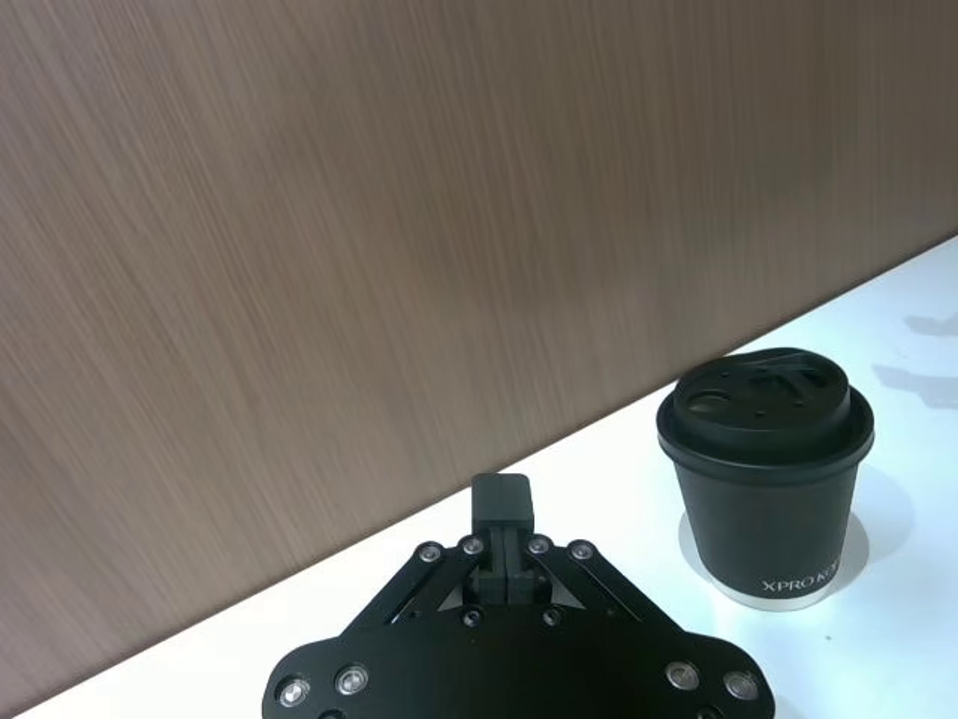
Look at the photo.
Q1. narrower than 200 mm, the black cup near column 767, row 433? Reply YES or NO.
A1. YES

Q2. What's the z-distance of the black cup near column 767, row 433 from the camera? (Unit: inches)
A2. Approximately 9.1 in.

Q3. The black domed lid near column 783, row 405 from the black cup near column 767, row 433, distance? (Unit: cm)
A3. Around 2.1 cm.

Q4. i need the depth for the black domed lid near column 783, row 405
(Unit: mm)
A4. It's about 245 mm away.

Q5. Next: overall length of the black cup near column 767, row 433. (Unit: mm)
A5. Estimated 120 mm.

